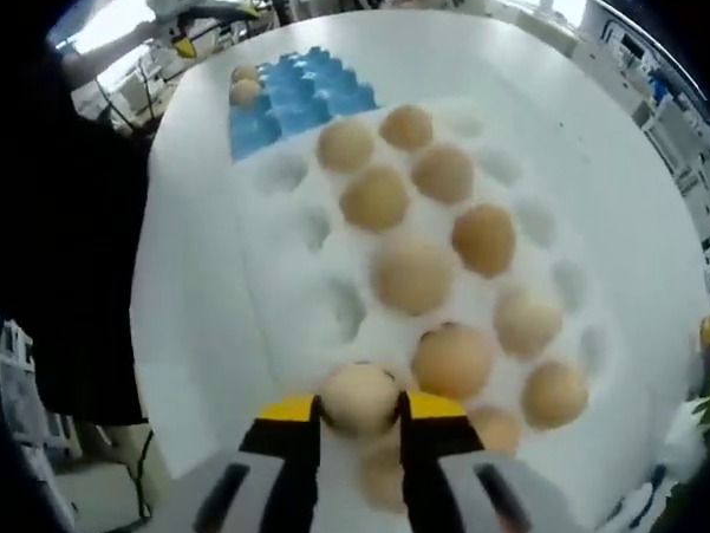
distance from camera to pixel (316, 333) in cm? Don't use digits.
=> thirteen centimetres
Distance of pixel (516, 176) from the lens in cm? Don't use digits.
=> fifteen centimetres
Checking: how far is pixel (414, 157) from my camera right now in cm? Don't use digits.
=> sixteen centimetres
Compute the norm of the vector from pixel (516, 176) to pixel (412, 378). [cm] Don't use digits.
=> seventeen centimetres
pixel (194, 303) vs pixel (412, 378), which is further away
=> pixel (194, 303)
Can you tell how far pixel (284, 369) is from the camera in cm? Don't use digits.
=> thirteen centimetres
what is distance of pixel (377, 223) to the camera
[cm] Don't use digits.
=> fourteen centimetres
